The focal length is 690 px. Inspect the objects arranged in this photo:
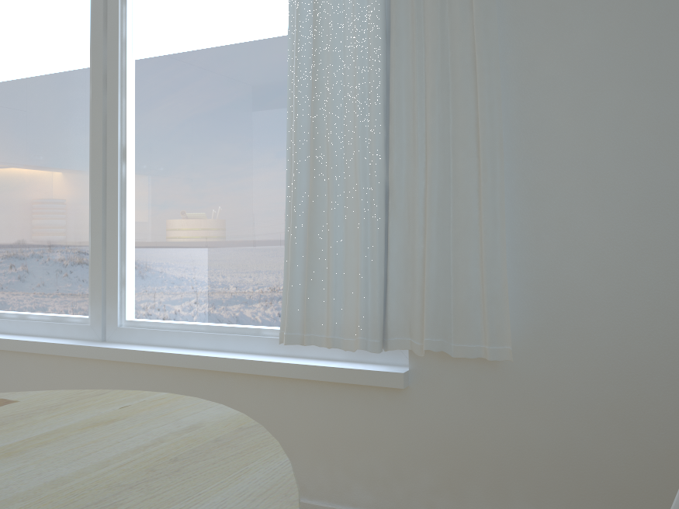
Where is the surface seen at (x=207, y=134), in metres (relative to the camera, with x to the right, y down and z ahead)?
(-0.52, -0.47, 2.66)

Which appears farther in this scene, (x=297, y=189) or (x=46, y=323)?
(x=46, y=323)

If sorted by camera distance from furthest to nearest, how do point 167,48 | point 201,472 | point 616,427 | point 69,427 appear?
point 167,48 → point 616,427 → point 69,427 → point 201,472

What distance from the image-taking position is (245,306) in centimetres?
260

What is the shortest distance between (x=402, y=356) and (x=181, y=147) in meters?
1.21

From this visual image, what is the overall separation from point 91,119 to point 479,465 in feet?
6.81

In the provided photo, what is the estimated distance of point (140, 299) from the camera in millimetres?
2827

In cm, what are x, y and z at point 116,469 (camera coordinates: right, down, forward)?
(-24, 23, 75)

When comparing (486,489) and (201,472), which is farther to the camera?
(486,489)

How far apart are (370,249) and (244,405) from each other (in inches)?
31.3

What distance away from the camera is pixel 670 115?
1.88 metres

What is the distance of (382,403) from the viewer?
227 cm

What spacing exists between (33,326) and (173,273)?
79 cm

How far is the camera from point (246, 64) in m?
2.57

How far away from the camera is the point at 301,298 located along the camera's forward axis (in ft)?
7.53

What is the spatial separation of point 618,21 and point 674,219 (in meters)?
0.58

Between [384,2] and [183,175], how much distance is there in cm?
107

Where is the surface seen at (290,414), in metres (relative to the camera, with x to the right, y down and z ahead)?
(-0.17, 0.55, 2.42)

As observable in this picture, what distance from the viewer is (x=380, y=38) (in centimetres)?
213

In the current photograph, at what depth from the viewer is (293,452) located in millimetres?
2421

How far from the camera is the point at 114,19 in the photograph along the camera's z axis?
9.23ft

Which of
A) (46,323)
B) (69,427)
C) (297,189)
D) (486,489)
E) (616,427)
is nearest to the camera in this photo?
(69,427)

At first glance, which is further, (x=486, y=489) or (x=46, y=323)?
(x=46, y=323)
